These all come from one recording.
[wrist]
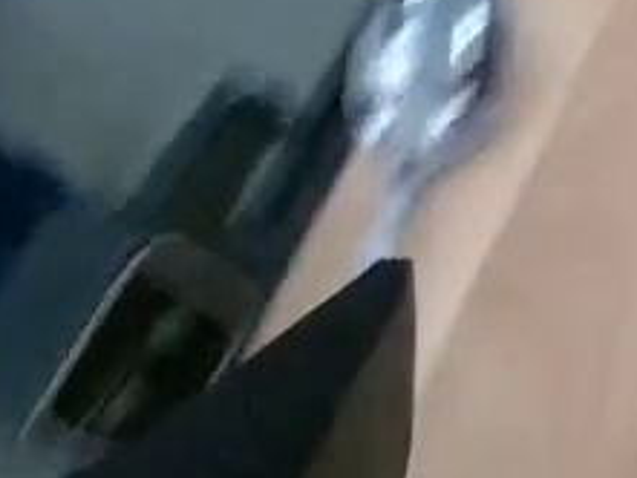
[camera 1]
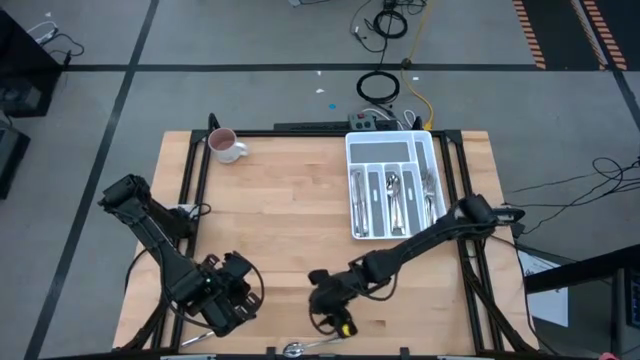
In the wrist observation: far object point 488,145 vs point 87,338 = point 488,145
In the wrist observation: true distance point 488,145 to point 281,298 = 61mm
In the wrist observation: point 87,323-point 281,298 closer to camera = point 87,323
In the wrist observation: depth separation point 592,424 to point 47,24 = 1340mm
